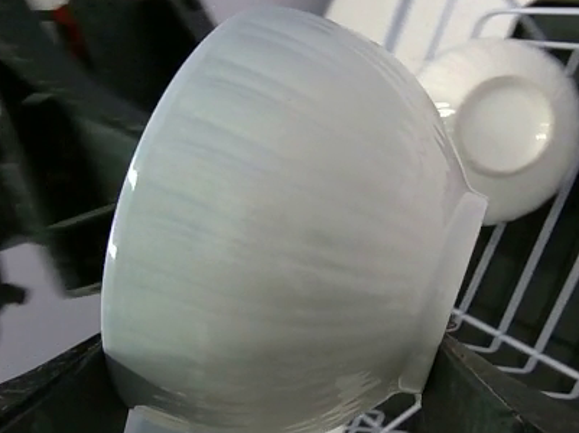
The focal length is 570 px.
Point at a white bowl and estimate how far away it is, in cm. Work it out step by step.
Position in the image: (507, 100)
Edge pixels: (477, 39), (550, 196)
Size in pixels = sqrt((550 - 477)^2 + (196 - 39)^2) = 173 px
True size ≈ 10.2 cm
Depth = focal length * true size / size in pixels = 570 * 10.2 / 173 = 33.6 cm
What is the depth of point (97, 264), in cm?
18.8
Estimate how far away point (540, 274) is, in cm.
36.0
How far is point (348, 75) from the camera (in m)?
0.123
